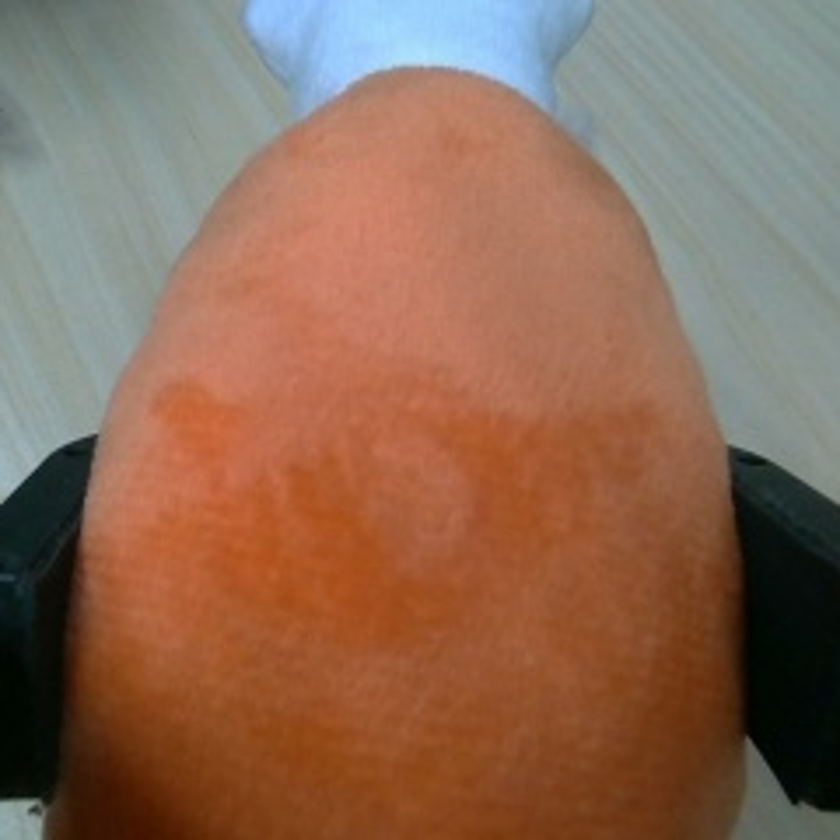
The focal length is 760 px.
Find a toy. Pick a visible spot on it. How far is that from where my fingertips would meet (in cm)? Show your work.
Where the fingertips would meet: pixel (384, 464), depth: about 11.2 cm
Toy: pixel (407, 351), depth: about 6.6 cm
Forward = object depth - fingertip depth = 6.6 - 11.2 = -4.6 cm
Right of the fingertips: about -0.2 cm
Down from the fingertips: about -1.2 cm
Distance = sqrt(forward^2 + right^2 + down^2) = sqrt((-4.6)^2 + (-0.2)^2 + (-1.2)^2) = 4.8 cm
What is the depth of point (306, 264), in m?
0.070
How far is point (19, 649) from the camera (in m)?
0.066
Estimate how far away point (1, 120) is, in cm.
23.8
